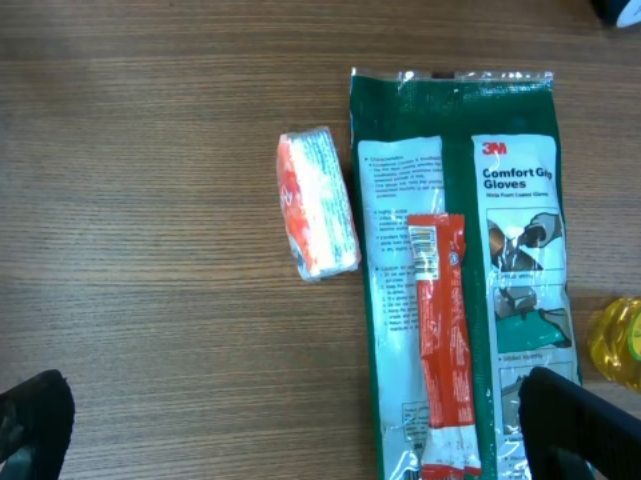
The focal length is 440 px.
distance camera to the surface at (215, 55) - 26.6 centimetres
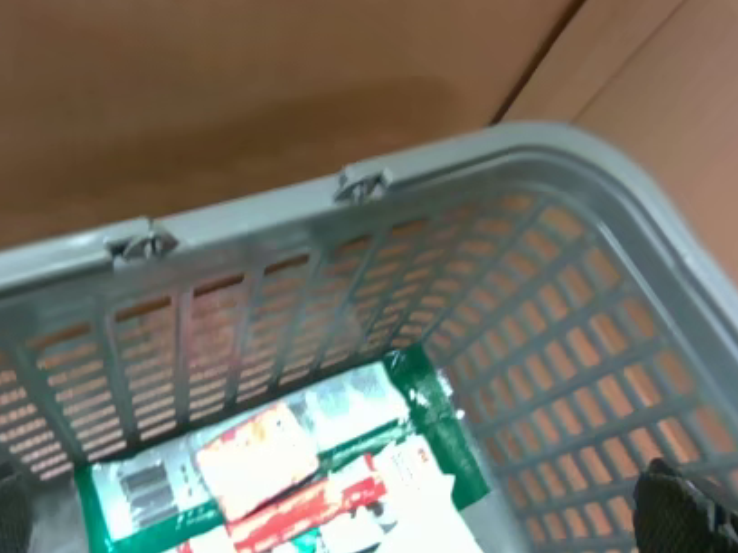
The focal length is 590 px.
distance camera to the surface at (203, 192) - 39.1 centimetres
